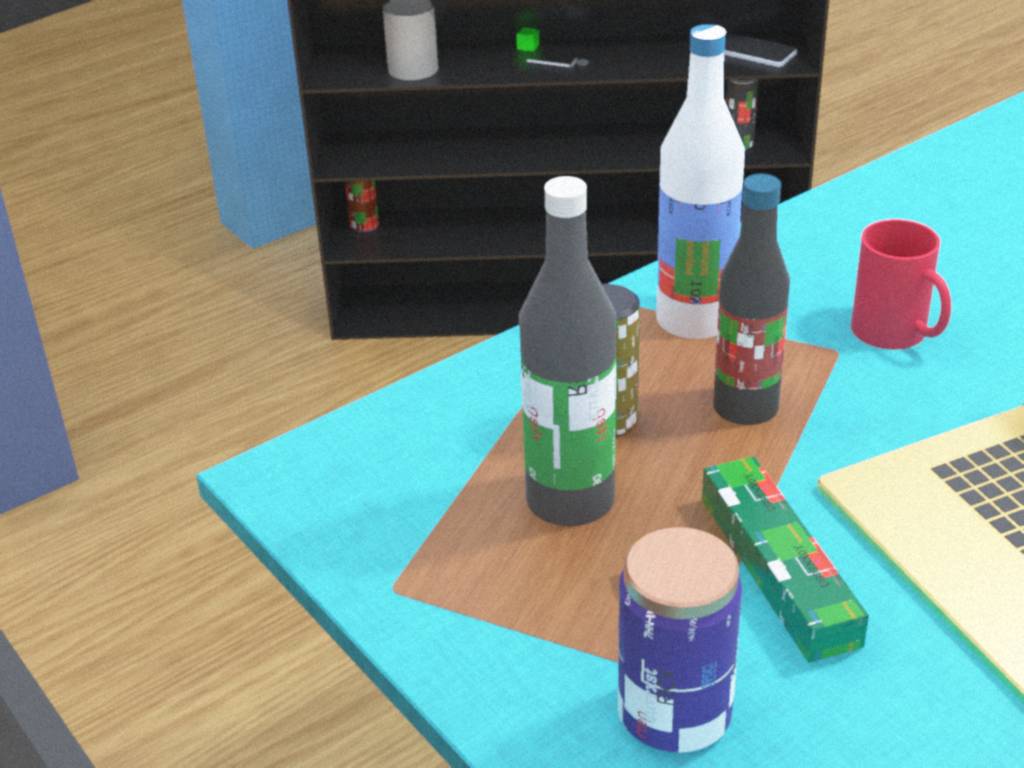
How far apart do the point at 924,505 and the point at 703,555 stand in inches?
12.50

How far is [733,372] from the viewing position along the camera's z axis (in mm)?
1331

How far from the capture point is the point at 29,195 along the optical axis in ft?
10.838

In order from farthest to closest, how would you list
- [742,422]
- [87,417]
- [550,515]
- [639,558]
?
1. [87,417]
2. [742,422]
3. [550,515]
4. [639,558]

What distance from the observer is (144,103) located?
143.61 inches

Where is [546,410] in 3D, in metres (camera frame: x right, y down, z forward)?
(0.027, 0.021, 1.193)

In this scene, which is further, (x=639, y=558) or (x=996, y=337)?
(x=996, y=337)

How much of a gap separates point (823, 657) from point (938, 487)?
8.61 inches

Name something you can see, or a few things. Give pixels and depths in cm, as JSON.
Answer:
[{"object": "box", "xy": [784, 560], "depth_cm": 116.7}, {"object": "jar", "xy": [678, 639], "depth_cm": 99.2}]

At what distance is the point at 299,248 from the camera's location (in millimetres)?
3087

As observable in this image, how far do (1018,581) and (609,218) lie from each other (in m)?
1.704

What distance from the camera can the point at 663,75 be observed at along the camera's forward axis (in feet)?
8.246

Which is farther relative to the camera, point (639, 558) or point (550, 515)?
point (550, 515)

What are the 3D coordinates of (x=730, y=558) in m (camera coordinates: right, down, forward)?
(0.146, 0.117, 1.010)

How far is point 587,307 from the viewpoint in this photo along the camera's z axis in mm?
1146

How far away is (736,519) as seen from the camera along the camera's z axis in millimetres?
1210

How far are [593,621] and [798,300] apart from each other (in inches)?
19.38

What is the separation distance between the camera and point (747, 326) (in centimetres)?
129.6
